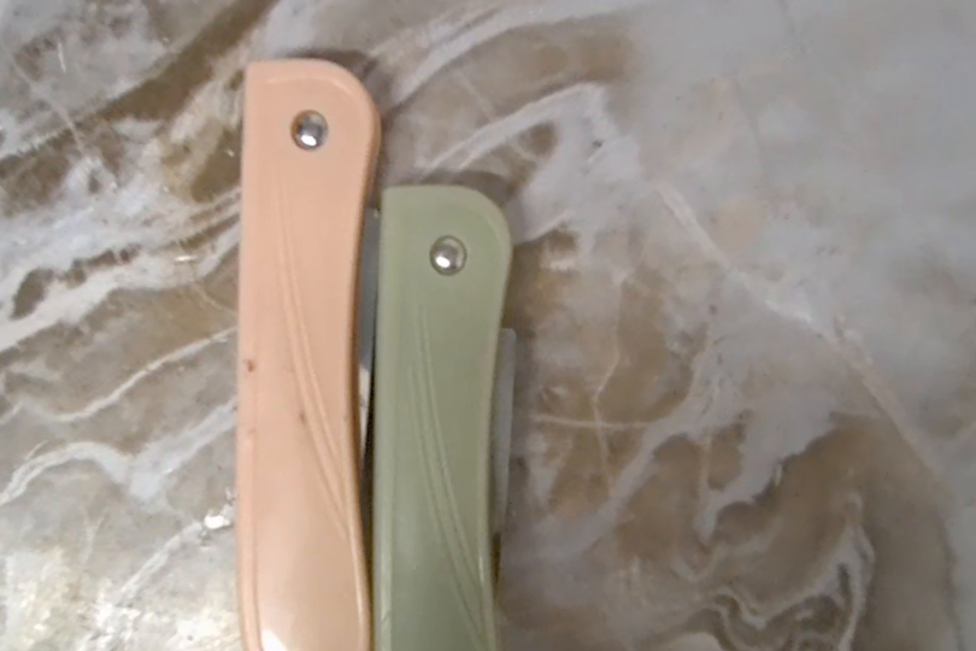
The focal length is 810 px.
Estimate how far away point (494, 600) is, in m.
0.134
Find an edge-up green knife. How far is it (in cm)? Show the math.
Position in the image: (444, 256)
Opposite edges: (372, 506), (501, 508)
Size in pixels = sqrt((501 - 372)^2 + (508 - 506)^2) = 129 px
Physical size ≈ 2.1 cm
Distance from the camera = focal length * physical size / size in pixels = 810 * 2.1 / 129 = 13.2 cm
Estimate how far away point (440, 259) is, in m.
0.133
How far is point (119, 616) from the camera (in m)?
0.145
